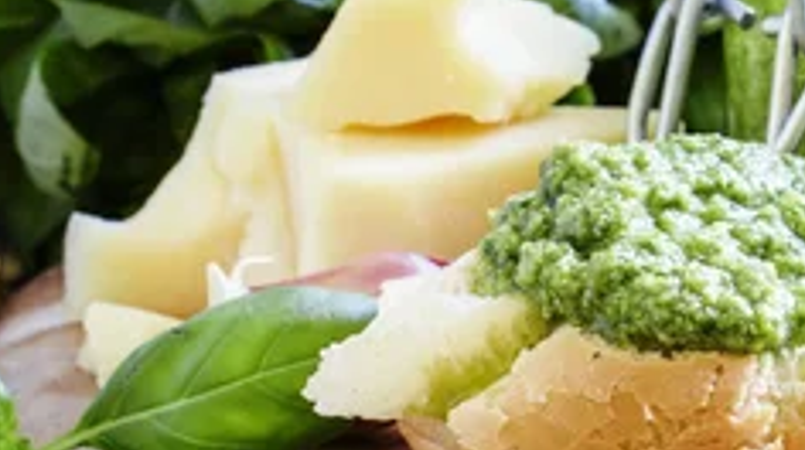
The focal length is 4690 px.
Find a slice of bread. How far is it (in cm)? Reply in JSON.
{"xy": [735, 403], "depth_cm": 54.5}
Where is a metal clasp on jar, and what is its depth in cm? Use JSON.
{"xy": [724, 5], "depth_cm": 64.1}
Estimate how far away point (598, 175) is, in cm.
57.6
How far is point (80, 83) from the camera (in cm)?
70.1
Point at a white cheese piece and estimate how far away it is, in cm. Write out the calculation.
Position in the image: (417, 182)
Opposite edges: (291, 209), (622, 131)
Apparent size = sqrt((622 - 291)**2 + (209 - 131)**2) = 340 px
Real size ~ 4.6 cm
Distance = focal length * real size / apparent size = 4690 * 4.6 / 340 = 63.5 cm
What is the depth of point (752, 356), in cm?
54.7
